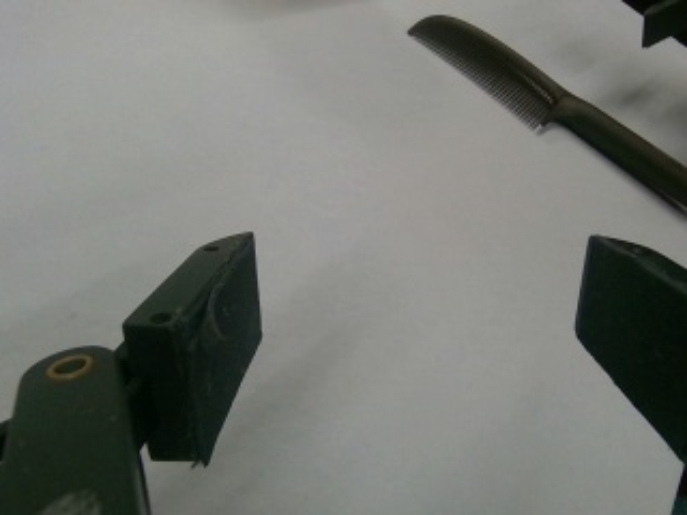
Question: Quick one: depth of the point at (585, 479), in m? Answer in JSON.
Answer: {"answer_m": 0.163}

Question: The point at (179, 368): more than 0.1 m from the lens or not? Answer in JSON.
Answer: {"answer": false}

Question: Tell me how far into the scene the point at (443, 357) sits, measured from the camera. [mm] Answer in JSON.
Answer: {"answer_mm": 172}

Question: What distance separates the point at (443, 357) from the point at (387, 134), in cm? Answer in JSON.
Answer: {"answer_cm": 11.7}

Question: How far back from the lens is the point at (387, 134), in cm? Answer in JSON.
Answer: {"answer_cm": 23.2}

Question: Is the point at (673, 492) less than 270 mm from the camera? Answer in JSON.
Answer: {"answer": true}

